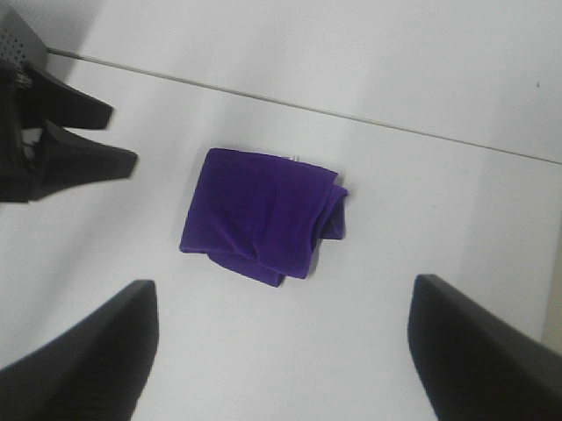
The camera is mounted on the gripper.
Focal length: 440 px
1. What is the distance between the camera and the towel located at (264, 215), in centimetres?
It's about 49.5 cm away.
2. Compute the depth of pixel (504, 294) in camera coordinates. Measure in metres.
About 0.463 m from the camera.
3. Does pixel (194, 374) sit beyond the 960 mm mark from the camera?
Nope.
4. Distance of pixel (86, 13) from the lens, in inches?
That's 26.2 in.
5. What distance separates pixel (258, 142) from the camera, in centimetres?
The depth is 55.8 cm.
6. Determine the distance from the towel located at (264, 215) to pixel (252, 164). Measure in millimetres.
approx 68 mm
